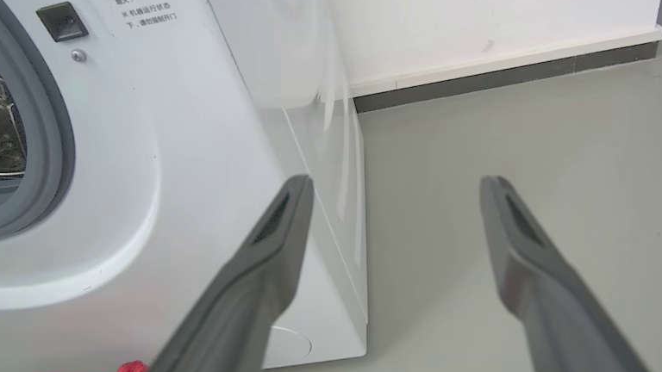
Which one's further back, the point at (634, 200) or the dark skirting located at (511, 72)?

the dark skirting located at (511, 72)

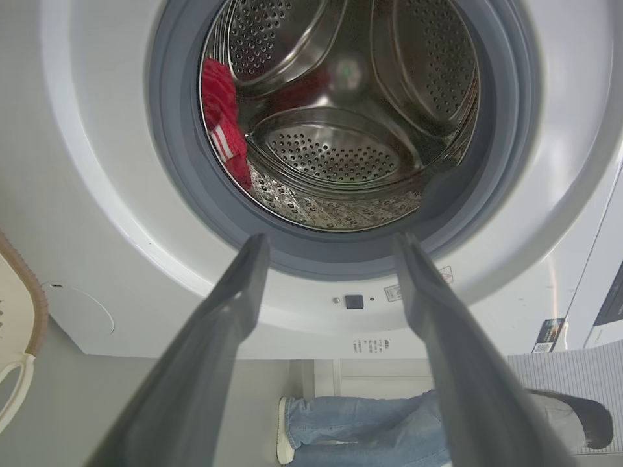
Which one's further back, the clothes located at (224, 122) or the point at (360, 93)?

the point at (360, 93)

